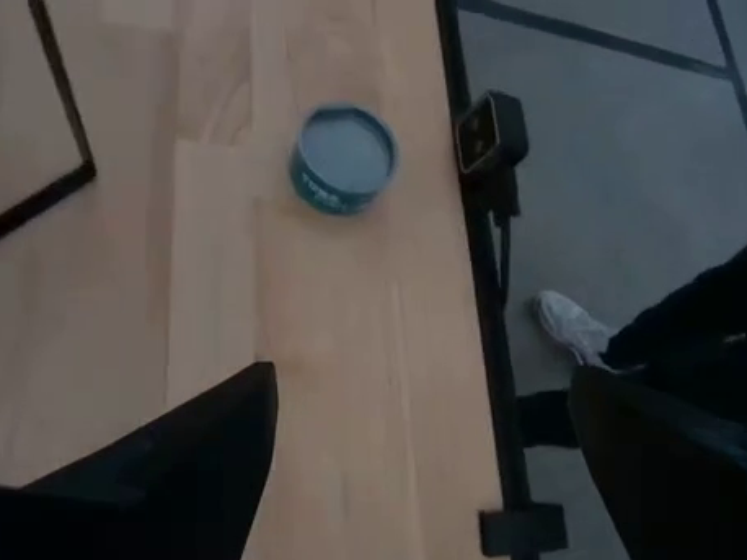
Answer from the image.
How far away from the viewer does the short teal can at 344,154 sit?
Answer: about 0.327m
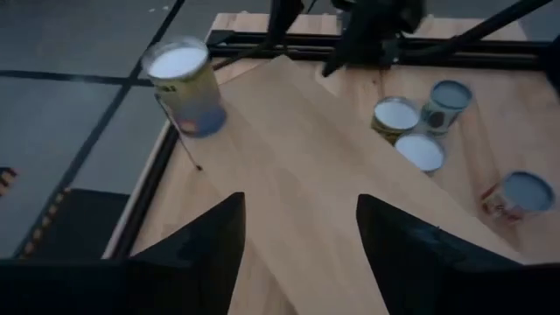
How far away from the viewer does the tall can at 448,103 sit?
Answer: about 0.450m
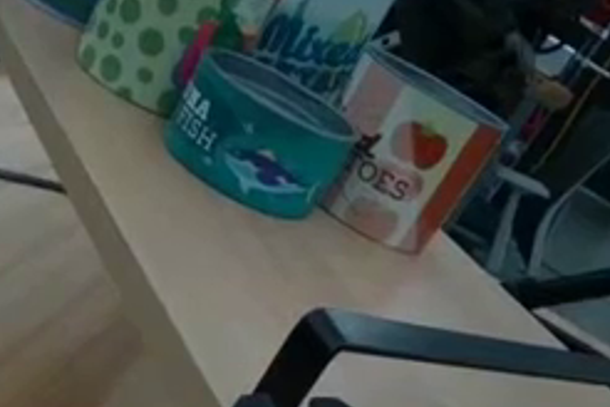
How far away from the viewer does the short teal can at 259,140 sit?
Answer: about 0.259m
